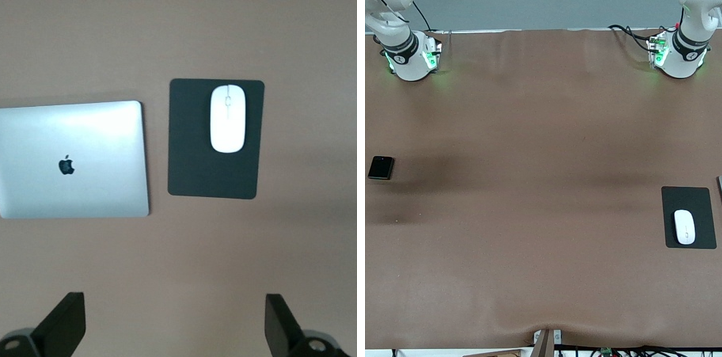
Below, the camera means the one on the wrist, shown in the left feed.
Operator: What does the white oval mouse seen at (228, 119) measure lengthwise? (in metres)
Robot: 0.114 metres
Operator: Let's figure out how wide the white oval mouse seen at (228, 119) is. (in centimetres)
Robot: 6.1 centimetres
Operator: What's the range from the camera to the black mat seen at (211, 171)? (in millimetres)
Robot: 566 millimetres
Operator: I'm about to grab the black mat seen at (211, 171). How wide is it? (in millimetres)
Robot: 164 millimetres
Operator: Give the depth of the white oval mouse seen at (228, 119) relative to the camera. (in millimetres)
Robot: 521 millimetres
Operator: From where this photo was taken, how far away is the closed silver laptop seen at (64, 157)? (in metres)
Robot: 0.578 metres
